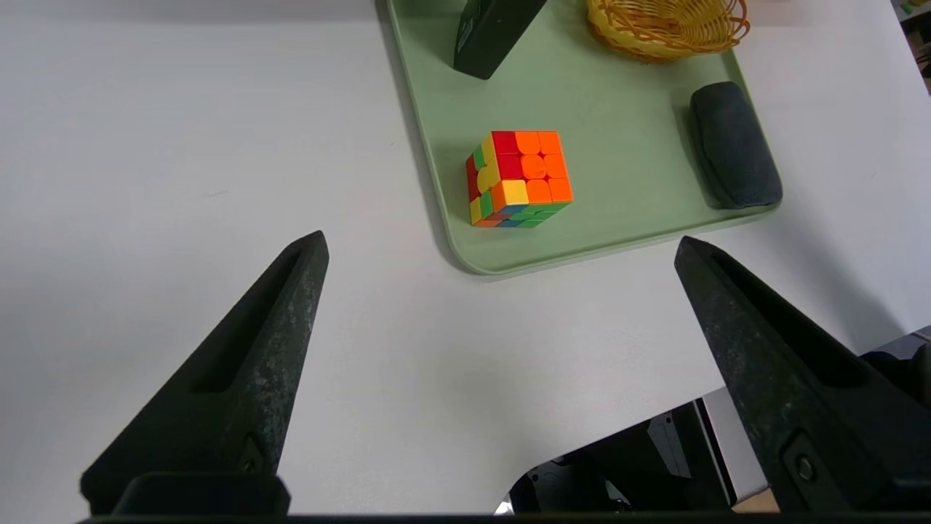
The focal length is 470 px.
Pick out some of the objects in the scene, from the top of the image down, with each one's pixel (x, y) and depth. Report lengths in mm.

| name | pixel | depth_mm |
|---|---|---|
| yellow wicker basket | [646, 30] | 411 |
| black box | [488, 30] | 341 |
| green tray | [620, 120] | 442 |
| dark gray pouch | [738, 168] | 429 |
| colorful rubik's cube | [515, 178] | 321 |

